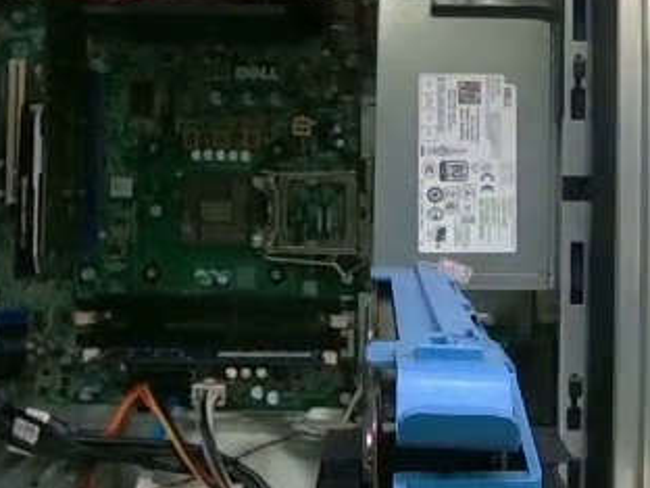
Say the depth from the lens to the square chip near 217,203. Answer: approx. 49.7 cm
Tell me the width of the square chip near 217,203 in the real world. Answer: approx. 4.0 cm
